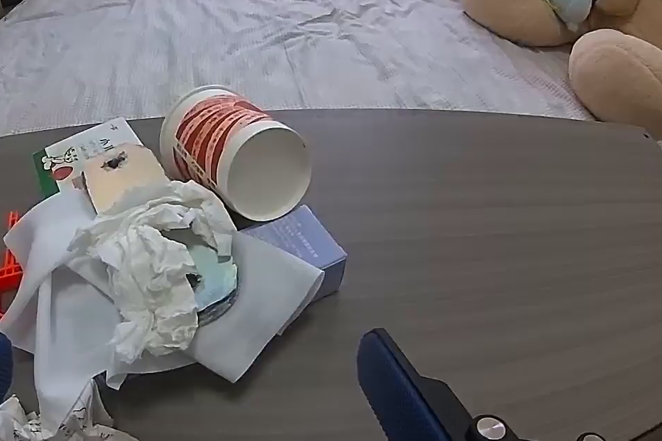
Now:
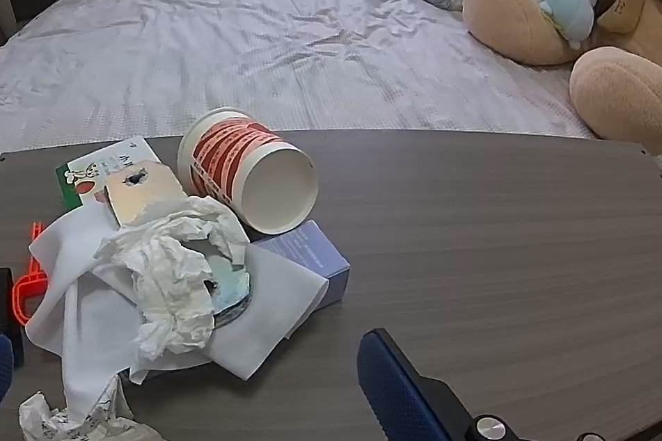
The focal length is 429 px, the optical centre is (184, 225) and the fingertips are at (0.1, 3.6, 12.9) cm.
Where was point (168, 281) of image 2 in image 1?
[147, 276]
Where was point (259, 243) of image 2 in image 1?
[247, 231]
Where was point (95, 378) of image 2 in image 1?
[70, 382]
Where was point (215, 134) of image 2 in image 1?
[199, 113]
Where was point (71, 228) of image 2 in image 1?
[46, 217]
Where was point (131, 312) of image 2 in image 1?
[109, 309]
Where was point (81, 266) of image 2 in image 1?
[55, 259]
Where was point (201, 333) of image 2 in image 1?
[183, 333]
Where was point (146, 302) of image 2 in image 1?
[123, 299]
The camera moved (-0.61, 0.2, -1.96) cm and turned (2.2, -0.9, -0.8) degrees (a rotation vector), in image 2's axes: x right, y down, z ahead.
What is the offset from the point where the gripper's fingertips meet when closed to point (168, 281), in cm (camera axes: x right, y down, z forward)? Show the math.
Same point in image 1: (147, 276)
Lens distortion: small
Without the rotation = (147, 276) rotated by (-2.2, 0.9, 0.8) degrees = (153, 292)
Disparity in x = 153 - 168 = -15 px
Pixels from centre = 153 - 184 = -31 px
Depth = (focal length * move right - pixels from centre * move ahead) / disparity = (429 * (-0.61) - (-31) * (-1.96)) / (-15) = (-261.69 - 60.76) / (-15) = -322.45 / (-15) = 21.5 cm
Right of the camera = (x - centre x) * depth / focal length = (168 - 184) * 21.5 / 429 = -0.8 cm
Down from the camera = (y - centre y) * depth / focal length = (281 - 225) * 21.5 / 429 = 2.8 cm
Offset = (right, down, depth) - fingertips = (-0.8, 2.8, 21.5) - (0.1, 3.6, 12.9) = (-0.9, -0.8, 8.6) cm
Between the fingers? no
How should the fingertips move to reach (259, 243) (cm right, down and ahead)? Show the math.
Same point in image 1: (247, 231)
Lens distortion: small
Without the rotation = (247, 231) rotated by (-2.2, 0.9, 0.8) degrees = (254, 248)
Disparity in x = 254 - 259 = -5 px, too small to triangulate
Estimated depth ~ 24.8 cm
Right of the camera = (x - centre x) * depth / focal length = (259 - 184) * 24.8 / 429 = 4.3 cm
Down from the camera = (y - centre y) * depth / focal length = (243 - 225) * 24.8 / 429 = 1.0 cm
Offset = (right, down, depth) - fingertips = (4.3, 1.0, 24.8) - (0.1, 3.6, 12.9) = (4.2, -2.6, 11.9) cm
Between the fingers? no
